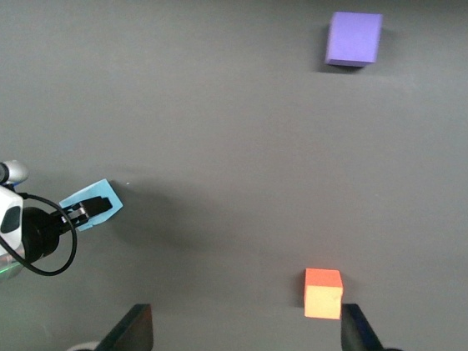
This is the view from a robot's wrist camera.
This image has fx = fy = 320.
the purple block at (354, 39) or the orange block at (323, 293) in front = the purple block
the orange block at (323, 293) width estimate = 6.5 cm
line length the orange block at (323, 293) to the purple block at (354, 39) = 38.9 cm
